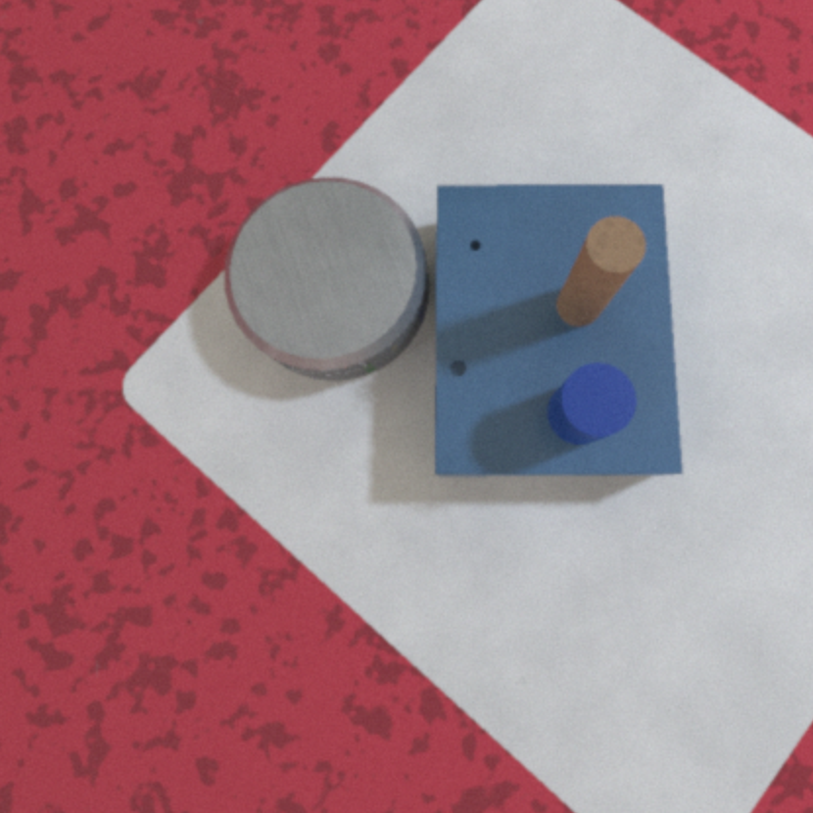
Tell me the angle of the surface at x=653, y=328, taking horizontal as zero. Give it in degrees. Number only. 0
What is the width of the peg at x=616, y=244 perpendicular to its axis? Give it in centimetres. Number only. 2
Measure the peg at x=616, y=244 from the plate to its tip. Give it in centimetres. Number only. 7
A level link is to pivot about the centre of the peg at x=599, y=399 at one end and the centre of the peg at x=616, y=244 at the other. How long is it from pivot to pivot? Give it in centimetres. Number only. 4
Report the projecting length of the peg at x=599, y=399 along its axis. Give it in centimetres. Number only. 4
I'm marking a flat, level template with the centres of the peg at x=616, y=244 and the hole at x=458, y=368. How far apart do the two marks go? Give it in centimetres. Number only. 6
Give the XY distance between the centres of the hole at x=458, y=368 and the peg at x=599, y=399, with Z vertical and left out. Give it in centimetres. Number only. 5
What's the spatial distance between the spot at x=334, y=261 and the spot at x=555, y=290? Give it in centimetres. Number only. 9
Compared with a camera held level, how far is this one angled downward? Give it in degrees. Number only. 81
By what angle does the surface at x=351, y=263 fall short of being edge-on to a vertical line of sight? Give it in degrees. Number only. 90
